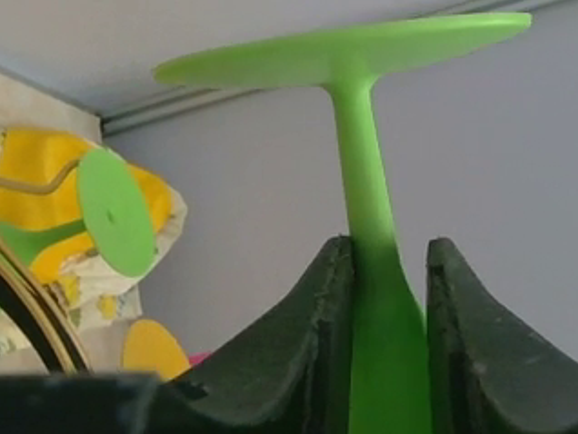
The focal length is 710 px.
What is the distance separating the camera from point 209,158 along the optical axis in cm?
96.5

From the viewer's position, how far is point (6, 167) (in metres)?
0.676

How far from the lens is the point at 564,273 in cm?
81.0

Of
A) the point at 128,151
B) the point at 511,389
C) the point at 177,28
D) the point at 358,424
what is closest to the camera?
the point at 511,389

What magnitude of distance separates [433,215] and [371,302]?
75.2 centimetres

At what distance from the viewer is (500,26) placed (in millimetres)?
128

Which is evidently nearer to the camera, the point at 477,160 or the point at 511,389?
the point at 511,389

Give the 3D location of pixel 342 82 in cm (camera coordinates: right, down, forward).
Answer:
(1.1, -2.7, 14.2)

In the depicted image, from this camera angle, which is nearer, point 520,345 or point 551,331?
point 520,345

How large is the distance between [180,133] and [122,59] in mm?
158

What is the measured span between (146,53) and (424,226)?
15.38 inches

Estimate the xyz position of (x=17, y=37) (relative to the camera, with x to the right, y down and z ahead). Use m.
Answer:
(-0.277, -0.186, 0.757)

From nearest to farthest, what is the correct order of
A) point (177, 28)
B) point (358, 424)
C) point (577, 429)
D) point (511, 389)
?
point (577, 429), point (511, 389), point (358, 424), point (177, 28)

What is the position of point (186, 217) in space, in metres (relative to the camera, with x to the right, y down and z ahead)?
(-0.132, -0.002, 0.965)

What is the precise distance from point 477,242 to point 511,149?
122mm

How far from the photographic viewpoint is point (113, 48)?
0.817 m

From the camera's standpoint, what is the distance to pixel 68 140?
30.91 inches

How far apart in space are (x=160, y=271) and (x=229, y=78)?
0.846 meters

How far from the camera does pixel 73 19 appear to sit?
2.445ft

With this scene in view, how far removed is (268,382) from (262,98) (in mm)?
894

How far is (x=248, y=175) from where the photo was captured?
37.28 inches

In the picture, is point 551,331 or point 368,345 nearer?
point 368,345

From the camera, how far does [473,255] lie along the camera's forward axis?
2.772 ft
